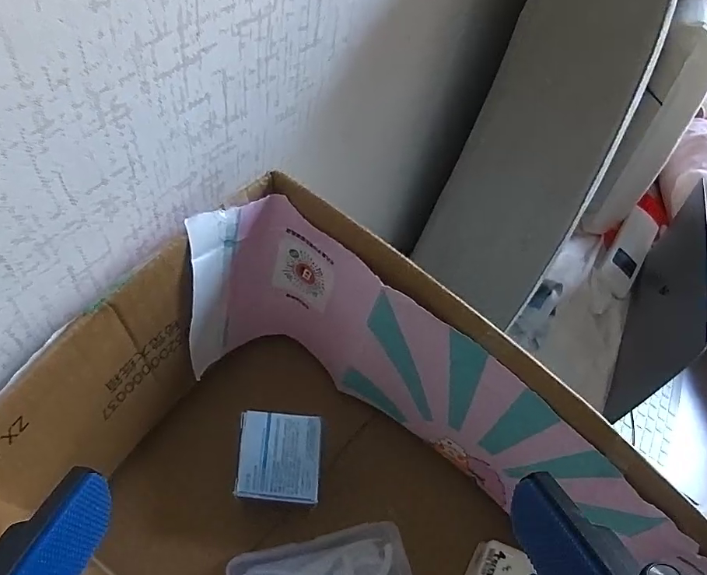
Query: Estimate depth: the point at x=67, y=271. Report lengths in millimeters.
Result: 146
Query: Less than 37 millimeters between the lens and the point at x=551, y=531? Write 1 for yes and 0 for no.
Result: 0
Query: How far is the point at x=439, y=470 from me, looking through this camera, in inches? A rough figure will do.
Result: 9
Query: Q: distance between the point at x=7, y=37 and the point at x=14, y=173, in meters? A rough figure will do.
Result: 0.04
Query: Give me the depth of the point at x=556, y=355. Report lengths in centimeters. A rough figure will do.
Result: 56
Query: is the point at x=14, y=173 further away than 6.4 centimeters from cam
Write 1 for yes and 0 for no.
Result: 1
